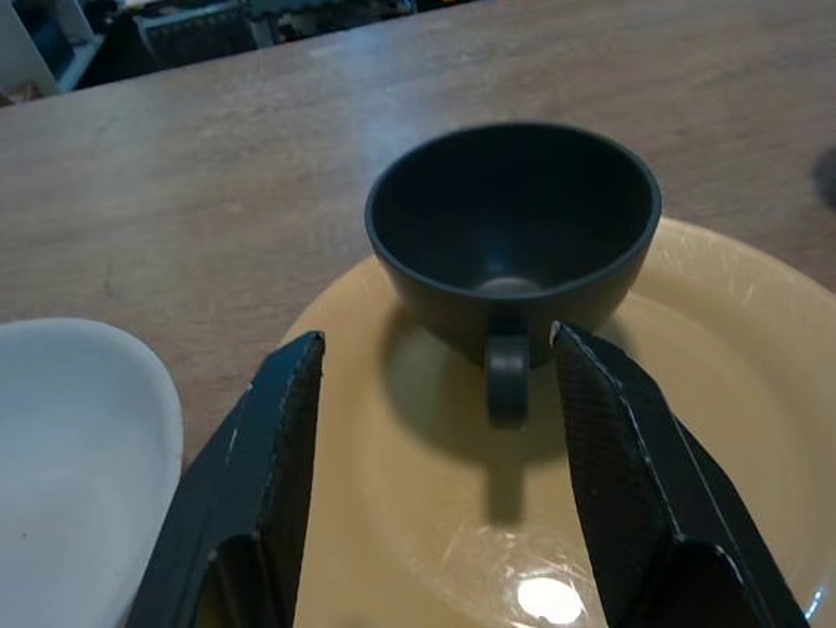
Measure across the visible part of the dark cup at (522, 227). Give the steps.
True span ≈ 10.0 cm
Opposite edges: (401, 297), (641, 160)
Apparent span = √((641 − 401)² + (297 − 160)²) = 276 px
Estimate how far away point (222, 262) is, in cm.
33.7
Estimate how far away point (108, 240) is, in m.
0.37
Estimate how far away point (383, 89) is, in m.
0.47
